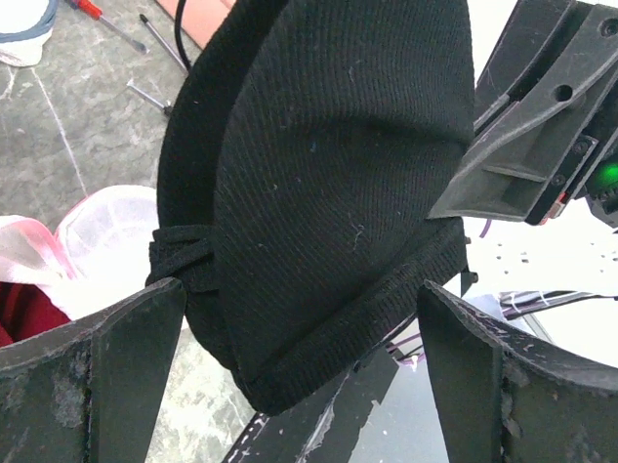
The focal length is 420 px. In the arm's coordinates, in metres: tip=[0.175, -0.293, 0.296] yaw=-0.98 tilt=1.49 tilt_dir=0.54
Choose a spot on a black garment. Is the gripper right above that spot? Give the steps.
Black garment: pixel (318, 137)
Where the gripper would land: (299, 286)
Gap right in the image ~ -0.025 m (as if seen from straight overhead; perspective puts the point's pixel right of the landing spot)
Gap up in the image ~ 0.022 m
Image right, in the arm's axes = (cos(yaw), sin(yaw)) = (cos(-0.98), sin(-0.98)) = (0.557, -0.830)
Image up, in the arm's axes = (-sin(yaw), cos(yaw)) = (0.830, 0.557)
Move = gap right * image right + gap up * image up = -0.025 * (0.557, -0.830) + 0.022 * (0.830, 0.557) = (0.004, 0.033) m
Target = tip + move = (0.175, -0.293) + (0.004, 0.033) = (0.179, -0.260) m
Distance to move = sqrt(0.004**2 + 0.033**2) = 0.033 m
Lined up (within 0.02 m)? 0.033 >= 0.02, so no
